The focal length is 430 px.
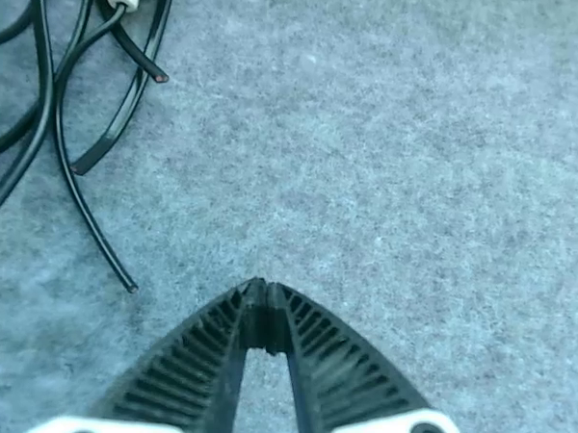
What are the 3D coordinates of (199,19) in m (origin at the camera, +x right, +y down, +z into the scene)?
(-0.038, -0.085, 0.189)

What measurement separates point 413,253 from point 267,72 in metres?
0.095

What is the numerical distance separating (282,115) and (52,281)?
10.4 centimetres

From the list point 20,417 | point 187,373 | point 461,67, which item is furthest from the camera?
point 461,67

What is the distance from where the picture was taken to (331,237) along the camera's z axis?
0.533 feet

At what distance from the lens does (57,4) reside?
186 millimetres

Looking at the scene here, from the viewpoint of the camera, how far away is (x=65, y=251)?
0.154 metres

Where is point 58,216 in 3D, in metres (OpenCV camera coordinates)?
(-0.082, 0.000, 0.158)

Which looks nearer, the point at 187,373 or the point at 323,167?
the point at 187,373

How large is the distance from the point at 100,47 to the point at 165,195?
0.234ft

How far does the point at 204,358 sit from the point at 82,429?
27 mm

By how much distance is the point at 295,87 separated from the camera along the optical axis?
7.15 inches

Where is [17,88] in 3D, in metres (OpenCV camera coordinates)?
(-0.106, -0.050, 0.172)

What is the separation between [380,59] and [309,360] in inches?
5.65

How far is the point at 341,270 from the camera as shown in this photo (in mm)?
159

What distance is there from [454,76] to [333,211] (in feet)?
0.276

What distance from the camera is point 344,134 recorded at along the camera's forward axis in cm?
17.6

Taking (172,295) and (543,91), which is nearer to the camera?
(172,295)

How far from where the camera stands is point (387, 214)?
167mm

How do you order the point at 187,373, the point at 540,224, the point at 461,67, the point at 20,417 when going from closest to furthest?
the point at 187,373 < the point at 20,417 < the point at 540,224 < the point at 461,67

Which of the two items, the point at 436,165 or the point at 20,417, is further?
the point at 436,165

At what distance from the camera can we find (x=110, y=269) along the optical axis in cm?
15.3

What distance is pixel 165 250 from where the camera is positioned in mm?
157
